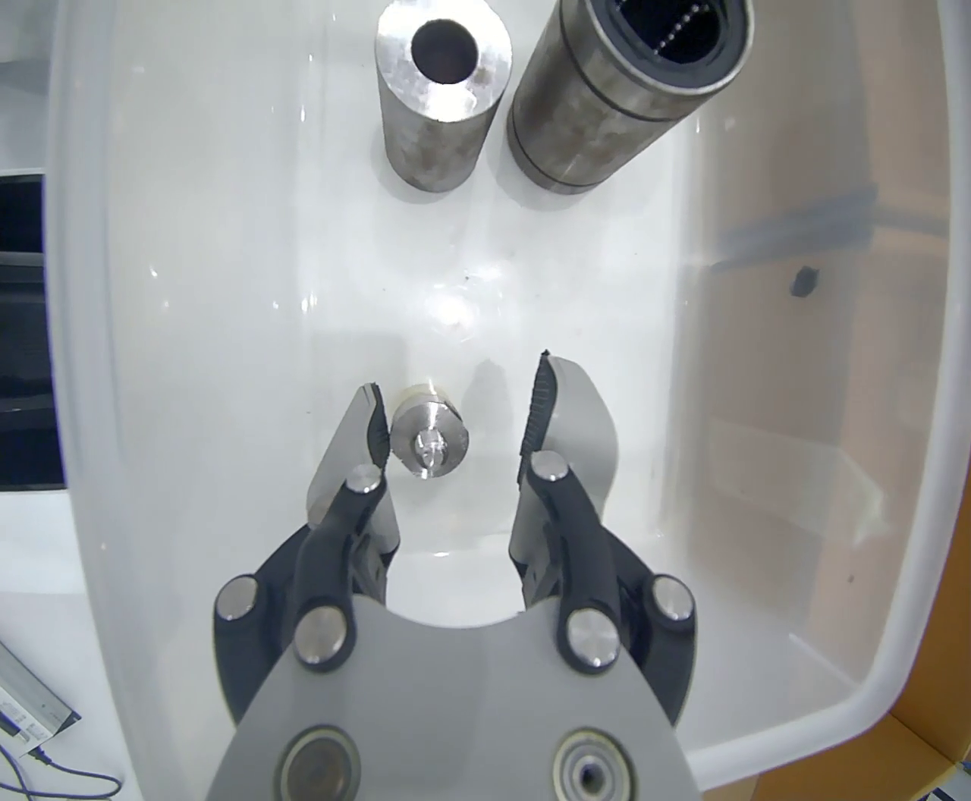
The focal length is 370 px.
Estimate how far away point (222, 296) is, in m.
0.14
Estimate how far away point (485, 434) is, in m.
0.17
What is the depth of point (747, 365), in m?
0.14
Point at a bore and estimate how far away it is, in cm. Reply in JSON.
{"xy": [444, 51], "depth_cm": 9.9}
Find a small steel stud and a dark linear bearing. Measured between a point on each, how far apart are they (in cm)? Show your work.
Small steel stud: at (427, 450), depth: about 11.1 cm
Dark linear bearing: at (632, 82), depth: about 8.4 cm
Offset across the image: about 10.9 cm
Depth offset = 11.1 - 8.4 = 2.7 cm
Total distance = sqrt(offset across the image^2 + depth offset^2) = sqrt(10.9^2 + 2.7^2) = 11.2 cm
